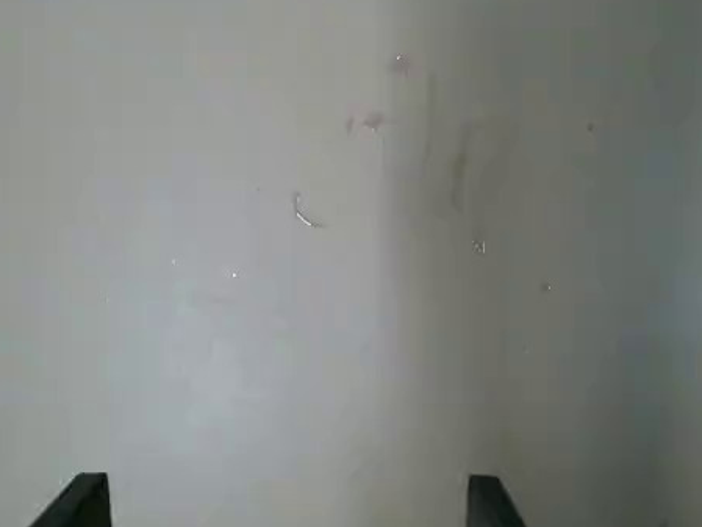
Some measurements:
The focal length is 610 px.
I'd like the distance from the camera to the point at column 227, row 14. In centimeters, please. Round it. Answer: Roughly 53 cm.
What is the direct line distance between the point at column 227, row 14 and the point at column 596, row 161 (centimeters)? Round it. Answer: Looks like 35 cm.
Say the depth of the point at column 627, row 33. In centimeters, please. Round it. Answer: Roughly 54 cm.
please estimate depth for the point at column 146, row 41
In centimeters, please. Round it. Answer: Close to 53 cm.
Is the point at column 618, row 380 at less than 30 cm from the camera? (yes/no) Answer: No.
